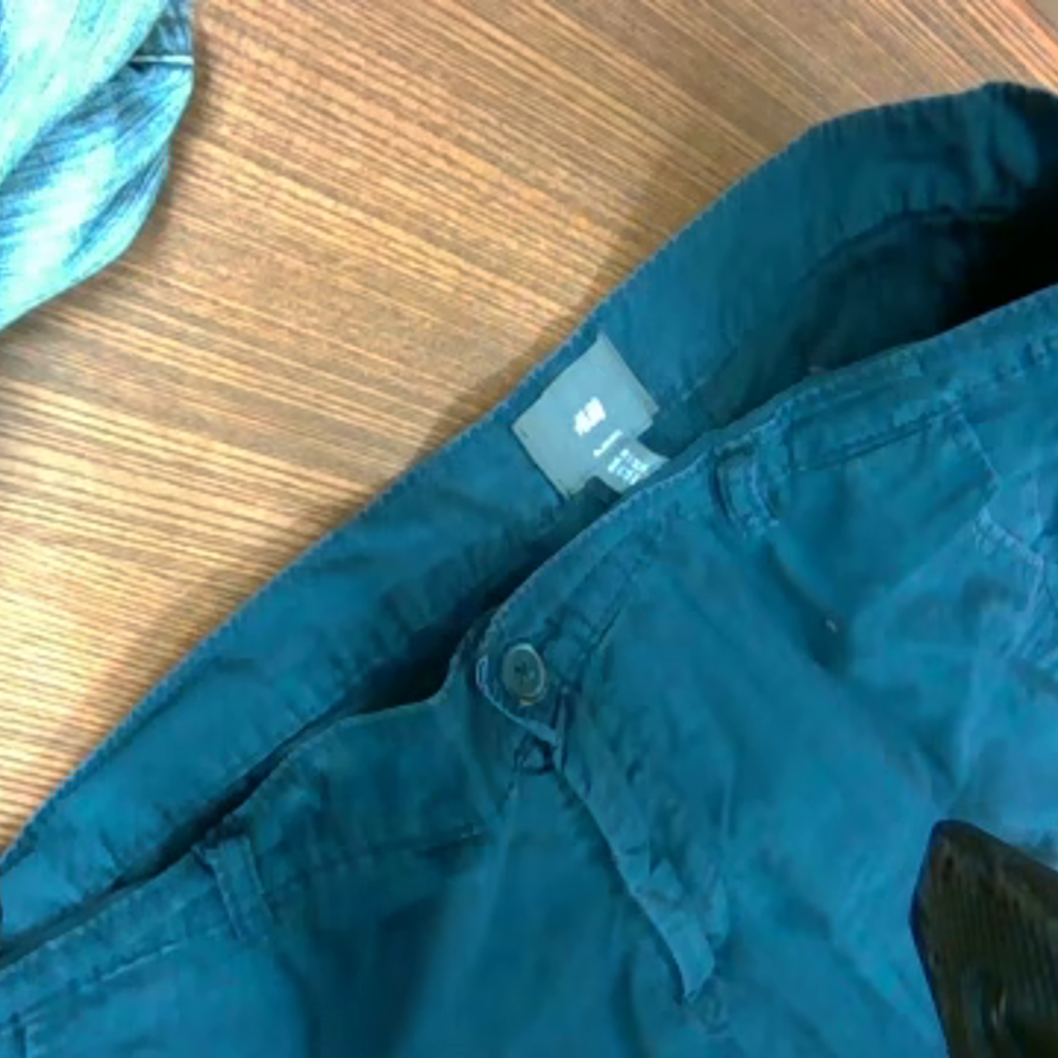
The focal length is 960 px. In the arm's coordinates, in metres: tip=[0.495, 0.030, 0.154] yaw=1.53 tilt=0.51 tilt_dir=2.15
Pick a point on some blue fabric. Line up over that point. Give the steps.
Blue fabric: at (72, 69)
Going straight down, the gripper lands at: (193, 559)
Gap right in the image ≈ -0.025 m
Gap up in the image ≈ 0.103 m
Image right, in the arm's axes = (cos(yaw), sin(yaw)) = (cos(1.53), sin(1.53)) = (0.041, 0.999)
Image up, in the arm's axes = (-sin(yaw), cos(yaw)) = (-0.999, 0.041)
Move = gap right × image right + gap up × image up = -0.025 × (0.041, 0.999) + 0.103 × (-0.999, 0.041) = (-0.104, -0.021) m
Goal = tip + move = (0.495, 0.030) + (-0.104, -0.021) = (0.391, 0.009) m
Distance to move = √((-0.104)² + (-0.021)²) = 0.106 m
Lined up before moving (within 0.02 m)? 0.106 ≥ 0.02, so no
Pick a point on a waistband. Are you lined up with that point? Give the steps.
Waistband: at (868, 151)
Going straight down, the gripper lands at: (193, 559)
Gap right in the image ≈ 0.171 m
Gap up in the image ≈ 0.107 m
Image right, in the arm's axes = (cos(yaw), sin(yaw)) = (cos(1.53), sin(1.53)) = (0.041, 0.999)
Image up, in the arm's axes = (-sin(yaw), cos(yaw)) = (-0.999, 0.041)
Move = gap right × image right + gap up × image up = 0.171 × (0.041, 0.999) + 0.107 × (-0.999, 0.041) = (-0.100, 0.175) m
Goal = tip + move = (0.495, 0.030) + (-0.100, 0.175) = (0.395, 0.205) m
Distance to move = √((-0.100)² + 0.175²) = 0.202 m
Lined up (within 0.02 m)? 0.202 ≥ 0.02, so no
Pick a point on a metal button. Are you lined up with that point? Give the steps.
Metal button: at (524, 665)
Going straight down, the gripper lands at: (193, 559)
Gap right in the image ≈ 0.072 m
Gap up in the image ≈ -0.024 m
Image right, in the arm's axes = (cos(yaw), sin(yaw)) = (cos(1.53), sin(1.53)) = (0.041, 0.999)
Image up, in the arm's axes = (-sin(yaw), cos(yaw)) = (-0.999, 0.041)
Move = gap right × image right + gap up × image up = 0.072 × (0.041, 0.999) + (-0.024) × (-0.999, 0.041) = (0.027, 0.071) m
Goal = tip + move = (0.495, 0.030) + (0.027, 0.071) = (0.522, 0.101) m
Distance to move = √(0.027² + 0.071²) = 0.076 m
Lined up (within 0.02 m)? 0.076 ≥ 0.02, so no
